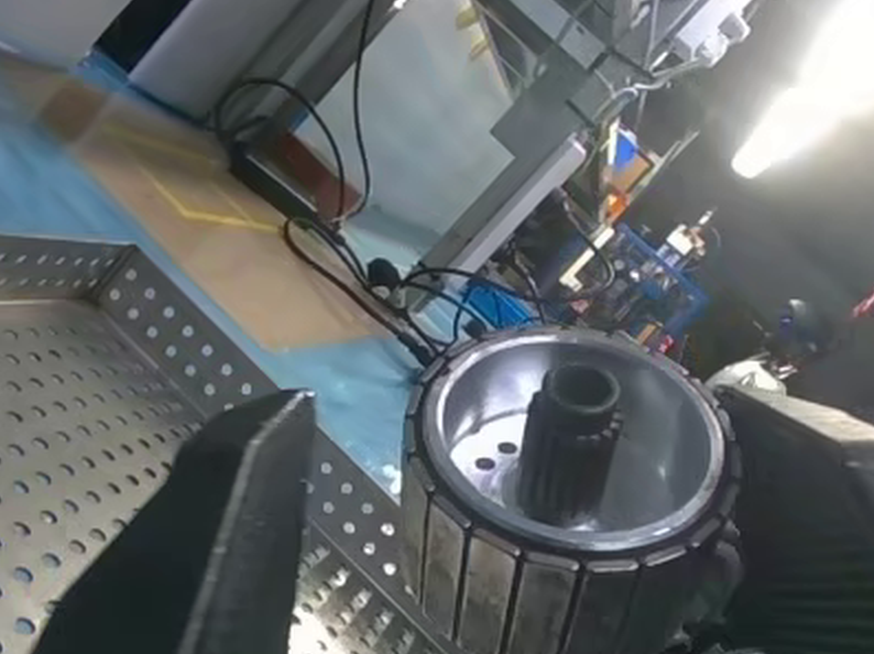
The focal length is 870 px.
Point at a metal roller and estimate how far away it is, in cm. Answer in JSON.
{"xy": [573, 467], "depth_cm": 9.5}
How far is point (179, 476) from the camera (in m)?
0.079
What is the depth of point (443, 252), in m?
0.998
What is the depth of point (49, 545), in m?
0.277
